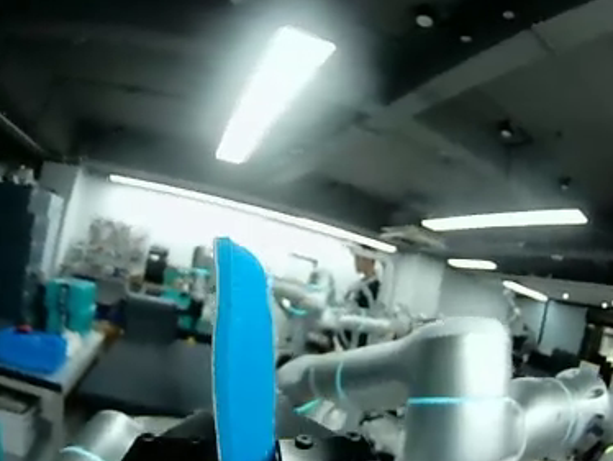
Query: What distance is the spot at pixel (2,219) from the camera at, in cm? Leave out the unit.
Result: 133.5
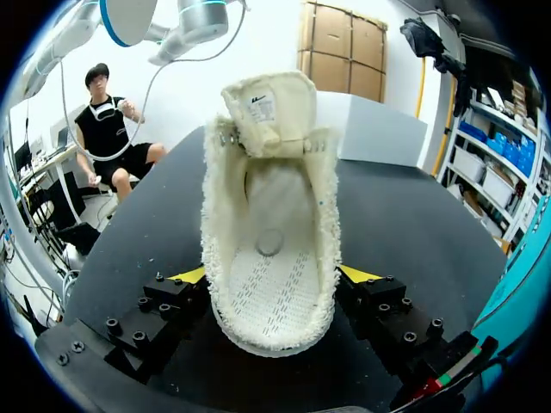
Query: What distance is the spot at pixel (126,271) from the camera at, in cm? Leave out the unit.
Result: 11.0
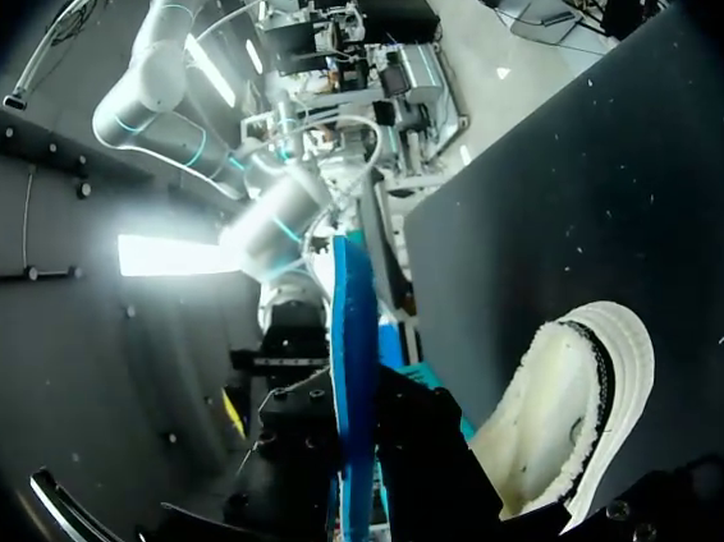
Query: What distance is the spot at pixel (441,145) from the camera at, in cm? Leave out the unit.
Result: 176.5
